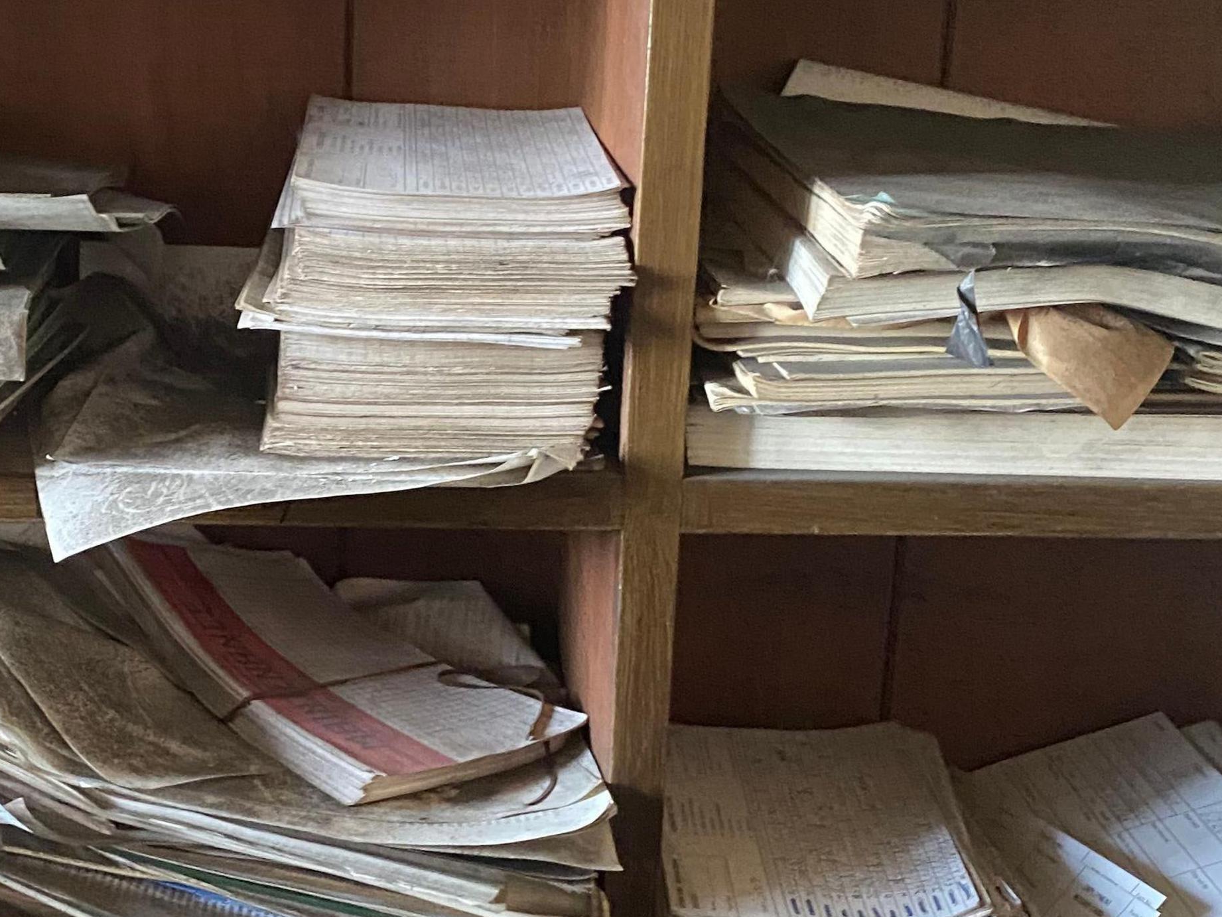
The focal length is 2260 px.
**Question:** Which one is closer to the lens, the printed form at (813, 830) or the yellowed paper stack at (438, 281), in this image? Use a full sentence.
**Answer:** Out of the printed form at (813, 830) and the yellowed paper stack at (438, 281), closest to the camera is the yellowed paper stack.

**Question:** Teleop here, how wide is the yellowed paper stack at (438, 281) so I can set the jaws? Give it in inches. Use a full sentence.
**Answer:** Width-wise, the yellowed paper stack at (438, 281) comes in at 9 inches.

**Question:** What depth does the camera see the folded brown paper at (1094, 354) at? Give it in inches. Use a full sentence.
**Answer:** The range from the camera to the folded brown paper at (1094, 354) is 48 inches.

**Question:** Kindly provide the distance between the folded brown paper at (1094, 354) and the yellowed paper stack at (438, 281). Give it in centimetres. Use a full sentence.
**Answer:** The folded brown paper at (1094, 354) and the yellowed paper stack at (438, 281) sit about 36 centimetres from each other.

